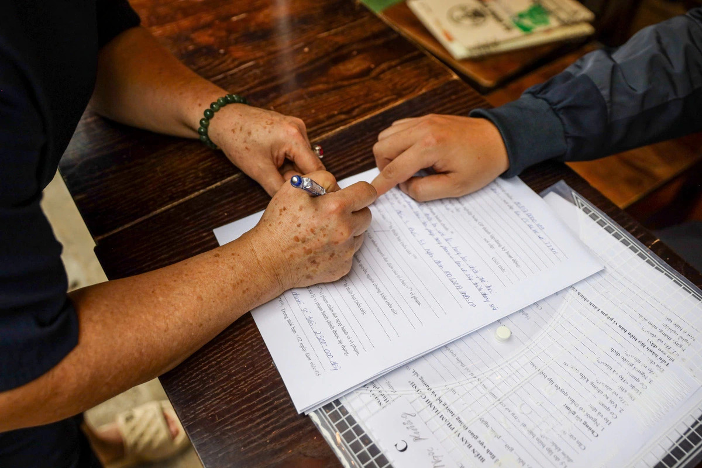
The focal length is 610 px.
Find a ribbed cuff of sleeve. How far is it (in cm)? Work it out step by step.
Location: (526, 132)
Opposite edges: (475, 109), (558, 157)
Span in the image = √((558 - 475)² + (157 - 109)²) = 96 px
Actual span ≈ 8.8 cm
Distance from the camera = focal length × actual span / span in the image = 610 × 8.8 / 96 = 55.9 cm
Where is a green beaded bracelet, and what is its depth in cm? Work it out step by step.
Location: (212, 114)
Opposite edges: (200, 140), (232, 94)
Span in the image = √((232 - 200)² + (140 - 94)²) = 56 px
Actual span ≈ 5.3 cm
Distance from the camera = focal length × actual span / span in the image = 610 × 5.3 / 56 = 57.7 cm
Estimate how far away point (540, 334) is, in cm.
47.5
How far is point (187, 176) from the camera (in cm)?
57.3
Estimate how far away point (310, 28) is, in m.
0.72
